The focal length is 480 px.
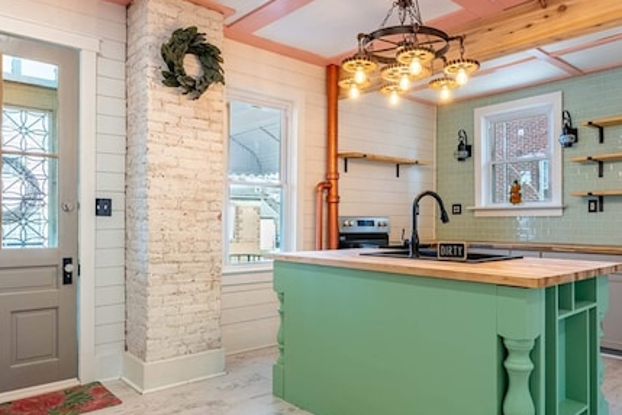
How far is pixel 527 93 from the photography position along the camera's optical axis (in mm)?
4936

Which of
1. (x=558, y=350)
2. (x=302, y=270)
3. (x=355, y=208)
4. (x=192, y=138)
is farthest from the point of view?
(x=355, y=208)

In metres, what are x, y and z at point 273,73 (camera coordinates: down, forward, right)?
(-1.22, 4.47, -0.33)

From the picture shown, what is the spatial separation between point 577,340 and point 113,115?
3349mm

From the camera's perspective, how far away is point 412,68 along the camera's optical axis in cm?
248

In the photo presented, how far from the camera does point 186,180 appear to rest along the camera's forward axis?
3554 millimetres

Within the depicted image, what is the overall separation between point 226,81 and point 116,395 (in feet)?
8.35

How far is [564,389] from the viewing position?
2218 mm

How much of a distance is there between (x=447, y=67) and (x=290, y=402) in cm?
223

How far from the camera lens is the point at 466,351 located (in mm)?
1976

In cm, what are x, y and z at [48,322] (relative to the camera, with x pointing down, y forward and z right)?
(79, 342, -176)

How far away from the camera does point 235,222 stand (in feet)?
14.3

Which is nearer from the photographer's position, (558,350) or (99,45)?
(558,350)

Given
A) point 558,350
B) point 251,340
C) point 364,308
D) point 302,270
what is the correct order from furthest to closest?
point 251,340, point 302,270, point 364,308, point 558,350

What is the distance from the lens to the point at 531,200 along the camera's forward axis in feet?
16.3

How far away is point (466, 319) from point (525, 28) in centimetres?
230

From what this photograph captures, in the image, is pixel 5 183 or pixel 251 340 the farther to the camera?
pixel 251 340

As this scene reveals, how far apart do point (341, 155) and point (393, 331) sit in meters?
2.79

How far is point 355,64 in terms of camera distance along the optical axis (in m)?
2.67

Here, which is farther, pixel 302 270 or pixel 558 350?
pixel 302 270

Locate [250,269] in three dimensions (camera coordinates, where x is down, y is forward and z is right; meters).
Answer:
(0.55, 4.32, -0.53)

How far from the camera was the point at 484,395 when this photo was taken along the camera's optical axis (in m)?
1.90

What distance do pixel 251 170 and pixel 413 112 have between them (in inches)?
90.0
